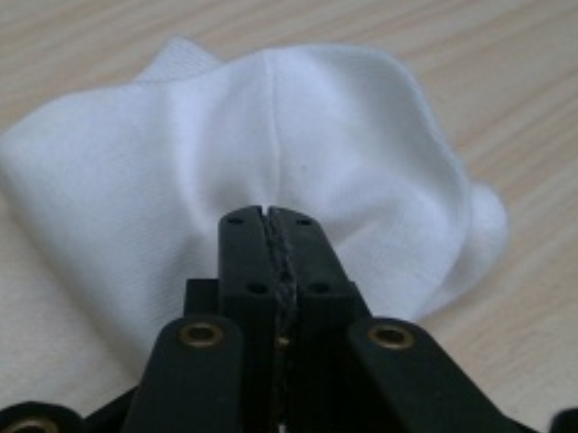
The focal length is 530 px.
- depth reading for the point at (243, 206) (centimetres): 10
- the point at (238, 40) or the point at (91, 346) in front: point at (91, 346)
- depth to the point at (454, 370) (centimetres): 7
